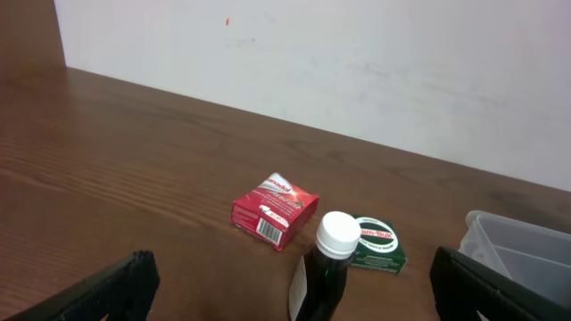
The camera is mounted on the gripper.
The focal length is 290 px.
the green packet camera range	32.3 cm
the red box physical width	7.4 cm
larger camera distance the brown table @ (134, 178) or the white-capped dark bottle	the brown table
